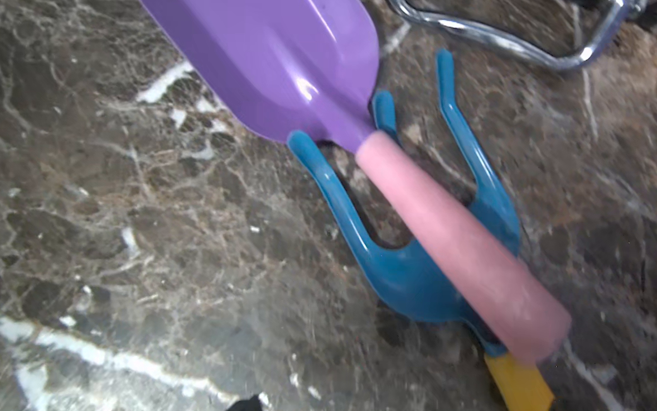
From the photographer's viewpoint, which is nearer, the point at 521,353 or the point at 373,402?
the point at 521,353

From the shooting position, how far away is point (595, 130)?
168 mm

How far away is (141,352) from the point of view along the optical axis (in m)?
0.158

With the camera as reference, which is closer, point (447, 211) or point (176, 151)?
point (447, 211)

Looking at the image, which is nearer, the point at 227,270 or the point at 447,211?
the point at 447,211

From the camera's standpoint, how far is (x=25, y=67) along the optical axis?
0.170 meters

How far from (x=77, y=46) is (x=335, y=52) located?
0.102 metres

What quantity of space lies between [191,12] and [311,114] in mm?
57

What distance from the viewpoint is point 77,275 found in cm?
16.2

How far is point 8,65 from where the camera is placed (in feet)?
0.559

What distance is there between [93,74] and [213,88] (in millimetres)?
52

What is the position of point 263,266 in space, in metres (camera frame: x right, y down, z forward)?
(-0.024, 0.023, 0.162)

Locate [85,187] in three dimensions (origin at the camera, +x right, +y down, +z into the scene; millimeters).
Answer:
(-90, -7, 165)

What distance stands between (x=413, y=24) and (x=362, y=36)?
0.105 feet

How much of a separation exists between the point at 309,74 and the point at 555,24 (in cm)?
12.9

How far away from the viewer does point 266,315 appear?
0.523ft

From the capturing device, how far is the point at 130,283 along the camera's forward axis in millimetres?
161

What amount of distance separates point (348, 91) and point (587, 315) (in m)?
0.147

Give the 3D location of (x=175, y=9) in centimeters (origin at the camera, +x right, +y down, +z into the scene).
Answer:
(-5.6, -6.9, 15.5)

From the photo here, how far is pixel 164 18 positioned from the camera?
153mm

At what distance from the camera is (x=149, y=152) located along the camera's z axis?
16.7cm
